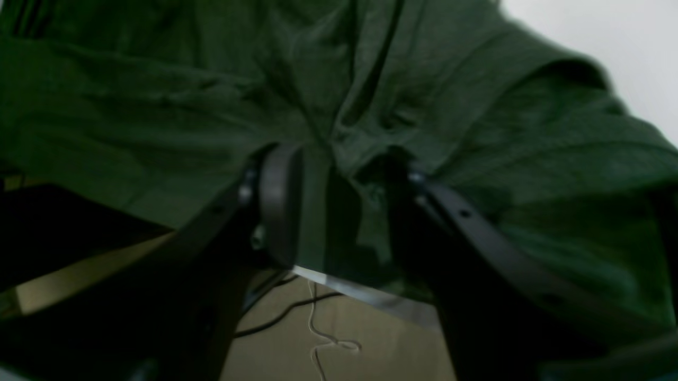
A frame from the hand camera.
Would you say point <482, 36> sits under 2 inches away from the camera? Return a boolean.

false

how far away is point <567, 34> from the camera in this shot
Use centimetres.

12.5 centimetres

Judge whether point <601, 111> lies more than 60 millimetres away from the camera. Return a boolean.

true

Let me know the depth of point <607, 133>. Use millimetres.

114 millimetres

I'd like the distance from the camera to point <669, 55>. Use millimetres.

114 millimetres

